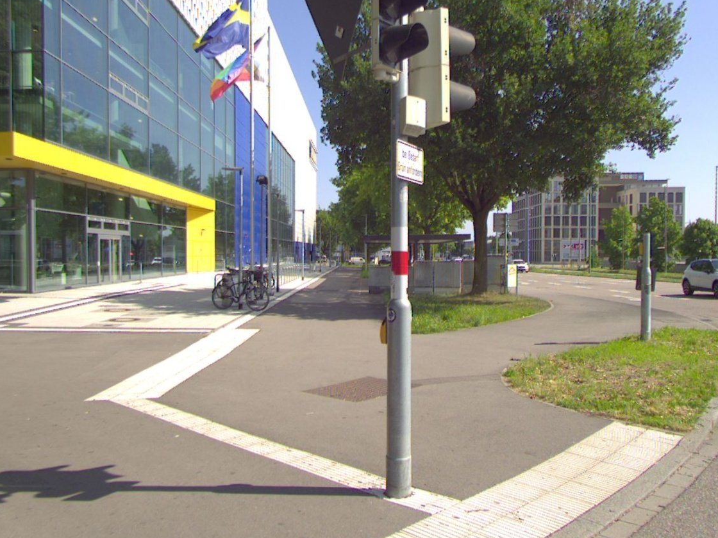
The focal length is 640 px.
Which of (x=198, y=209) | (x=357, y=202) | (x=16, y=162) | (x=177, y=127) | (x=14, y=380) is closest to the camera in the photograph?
(x=14, y=380)

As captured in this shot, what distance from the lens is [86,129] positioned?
1848 inches

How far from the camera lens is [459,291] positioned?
27159 millimetres

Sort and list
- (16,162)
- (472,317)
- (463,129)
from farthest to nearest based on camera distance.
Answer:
(16,162) → (463,129) → (472,317)

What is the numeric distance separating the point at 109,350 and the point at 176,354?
1.44 m

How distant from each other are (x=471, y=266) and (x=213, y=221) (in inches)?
965

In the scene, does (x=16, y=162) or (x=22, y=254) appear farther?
(x=22, y=254)

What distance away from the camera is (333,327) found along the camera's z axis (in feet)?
47.9

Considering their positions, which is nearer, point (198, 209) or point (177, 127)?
point (177, 127)

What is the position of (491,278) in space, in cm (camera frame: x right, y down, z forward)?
(556, 41, 2714)

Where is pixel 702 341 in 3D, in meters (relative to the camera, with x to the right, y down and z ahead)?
(5.84, 1.19, 11.16)

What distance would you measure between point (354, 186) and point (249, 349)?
40.6 metres

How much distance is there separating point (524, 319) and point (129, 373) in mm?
9779

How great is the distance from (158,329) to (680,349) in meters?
10.3

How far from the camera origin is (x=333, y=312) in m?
18.2

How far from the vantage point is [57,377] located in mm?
8809

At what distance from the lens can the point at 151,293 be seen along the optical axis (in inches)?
938

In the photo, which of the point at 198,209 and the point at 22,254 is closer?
the point at 22,254

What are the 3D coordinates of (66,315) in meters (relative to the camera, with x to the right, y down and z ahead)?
(-7.82, 1.19, 16.64)

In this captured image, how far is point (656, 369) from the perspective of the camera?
842 cm

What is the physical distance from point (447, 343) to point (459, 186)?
17172 mm

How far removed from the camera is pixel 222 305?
778 inches

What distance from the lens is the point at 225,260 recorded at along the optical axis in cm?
4558
